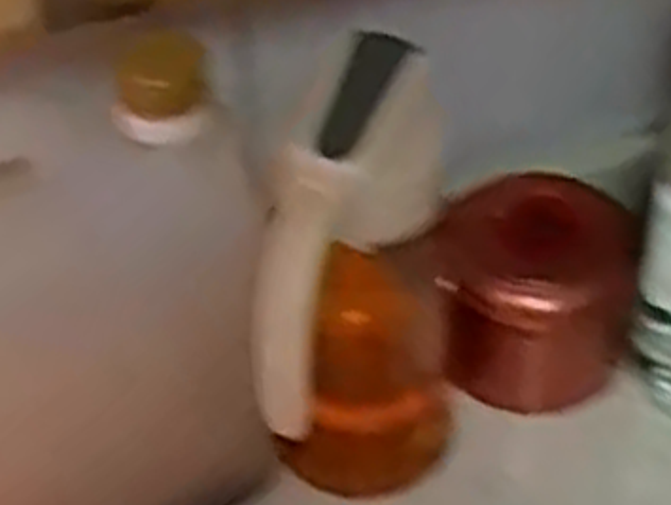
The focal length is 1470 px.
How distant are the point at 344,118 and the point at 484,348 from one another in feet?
0.531

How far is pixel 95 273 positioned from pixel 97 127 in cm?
6.9

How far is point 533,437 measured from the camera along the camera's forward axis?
692 millimetres

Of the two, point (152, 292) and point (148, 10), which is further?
point (152, 292)

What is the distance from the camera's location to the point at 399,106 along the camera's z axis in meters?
0.546

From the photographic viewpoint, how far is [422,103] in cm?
54.5

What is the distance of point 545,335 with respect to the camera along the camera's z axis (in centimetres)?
66.9

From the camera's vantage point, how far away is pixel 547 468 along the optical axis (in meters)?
0.681

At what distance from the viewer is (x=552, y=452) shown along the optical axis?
0.686 m

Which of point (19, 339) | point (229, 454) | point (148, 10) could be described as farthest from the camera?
point (229, 454)

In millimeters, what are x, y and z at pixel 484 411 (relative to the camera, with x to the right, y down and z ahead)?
(70, 75, 691)

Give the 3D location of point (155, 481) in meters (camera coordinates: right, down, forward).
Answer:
(-0.077, 0.099, 0.646)

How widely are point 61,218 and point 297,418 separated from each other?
11.9 centimetres

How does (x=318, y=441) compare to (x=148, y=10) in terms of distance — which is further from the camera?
(x=318, y=441)

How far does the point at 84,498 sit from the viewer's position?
2.095 ft

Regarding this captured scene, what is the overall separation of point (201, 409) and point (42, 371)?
72mm

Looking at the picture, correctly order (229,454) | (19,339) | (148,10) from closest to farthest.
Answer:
(148,10) → (19,339) → (229,454)

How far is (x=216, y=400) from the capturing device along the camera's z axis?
64.0cm

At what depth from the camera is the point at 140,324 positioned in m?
0.612

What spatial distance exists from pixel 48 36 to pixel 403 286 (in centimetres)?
23.4

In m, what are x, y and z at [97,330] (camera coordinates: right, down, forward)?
(-0.096, 0.031, 0.607)

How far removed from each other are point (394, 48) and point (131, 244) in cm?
13.1

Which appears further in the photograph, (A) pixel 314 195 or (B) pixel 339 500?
(B) pixel 339 500
